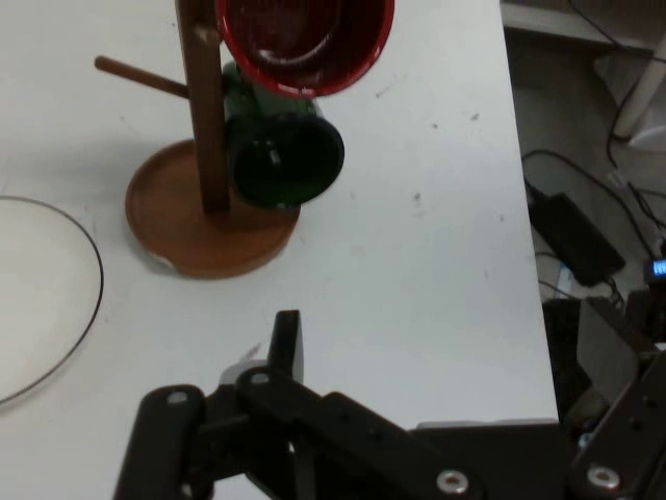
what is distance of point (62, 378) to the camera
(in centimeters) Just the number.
45.4
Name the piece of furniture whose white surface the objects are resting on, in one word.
Table
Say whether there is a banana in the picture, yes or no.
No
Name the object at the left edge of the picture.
A white plate with a dark rim
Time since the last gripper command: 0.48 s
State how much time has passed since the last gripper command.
It has been 0.48 s since the last gripper command.
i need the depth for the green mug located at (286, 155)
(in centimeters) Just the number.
51.8
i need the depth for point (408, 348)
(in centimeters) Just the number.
50.1
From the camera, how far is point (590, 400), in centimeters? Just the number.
85.3
